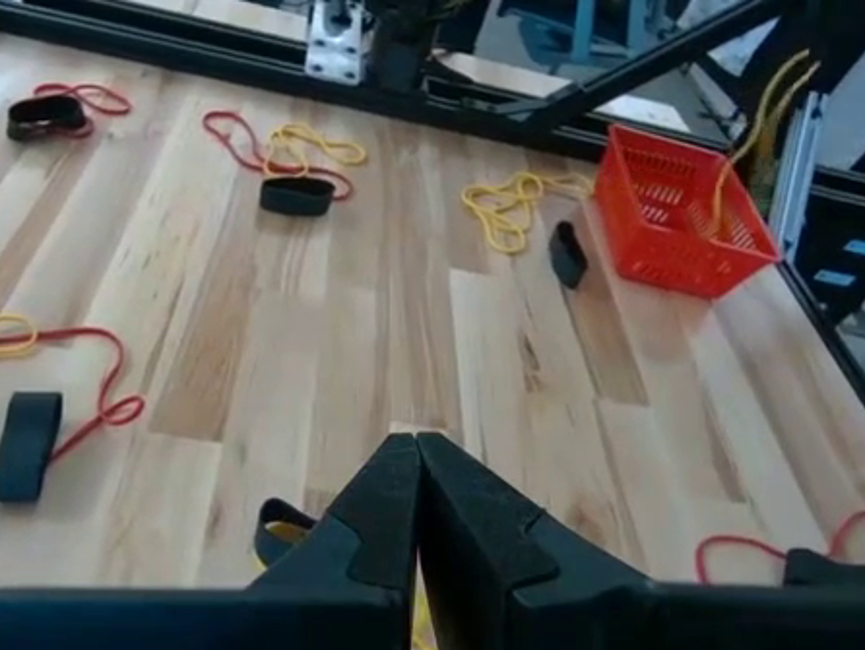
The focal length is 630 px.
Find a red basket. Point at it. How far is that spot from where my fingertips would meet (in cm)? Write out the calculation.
Where the fingertips would meet: pixel (421, 464), depth: about 11.0 cm
Red basket: pixel (658, 175), depth: about 56.9 cm
Ahead = object depth - fingertip depth = 56.9 - 11.0 = 45.9 cm
Right of the fingertips: about 25.9 cm
Down from the fingertips: about -18.2 cm
Total distance = sqrt(ahead^2 + right^2 + down^2) = sqrt(45.9^2 + 25.9^2 + (-18.2)^2) = 55.8 cm
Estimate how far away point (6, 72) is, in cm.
49.8
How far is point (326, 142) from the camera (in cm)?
53.3
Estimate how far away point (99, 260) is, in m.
0.386
